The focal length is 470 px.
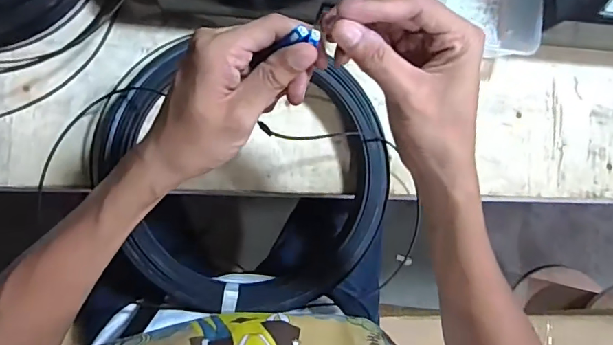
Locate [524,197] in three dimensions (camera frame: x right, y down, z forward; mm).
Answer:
(284, 33, 618)

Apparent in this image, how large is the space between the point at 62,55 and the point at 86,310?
0.30 m

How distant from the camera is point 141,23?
56.2cm

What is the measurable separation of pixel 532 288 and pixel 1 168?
143.0cm

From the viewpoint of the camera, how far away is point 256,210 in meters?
1.30

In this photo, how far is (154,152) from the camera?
0.31 metres

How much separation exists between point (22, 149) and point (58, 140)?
0.123 ft

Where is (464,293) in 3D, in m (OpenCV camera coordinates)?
(0.124, 0.095, 0.373)

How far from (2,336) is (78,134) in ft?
0.85

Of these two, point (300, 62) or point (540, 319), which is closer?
point (300, 62)

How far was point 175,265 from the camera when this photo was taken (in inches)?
20.09

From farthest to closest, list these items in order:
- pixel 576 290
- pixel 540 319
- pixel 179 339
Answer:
pixel 576 290, pixel 540 319, pixel 179 339

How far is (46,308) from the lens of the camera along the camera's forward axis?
0.34 m

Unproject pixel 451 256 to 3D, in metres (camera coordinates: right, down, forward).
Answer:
(0.110, 0.064, 0.360)

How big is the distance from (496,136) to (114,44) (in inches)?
19.08

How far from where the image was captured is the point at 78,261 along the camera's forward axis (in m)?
0.32

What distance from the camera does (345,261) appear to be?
537 millimetres

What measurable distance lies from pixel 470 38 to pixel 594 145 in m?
0.46

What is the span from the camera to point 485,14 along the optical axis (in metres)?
0.61

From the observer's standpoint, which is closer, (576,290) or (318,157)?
(318,157)

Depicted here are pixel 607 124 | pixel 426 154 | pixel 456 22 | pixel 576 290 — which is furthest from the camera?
pixel 576 290

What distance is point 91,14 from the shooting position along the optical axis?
53.8 centimetres

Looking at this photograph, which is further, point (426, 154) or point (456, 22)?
point (426, 154)
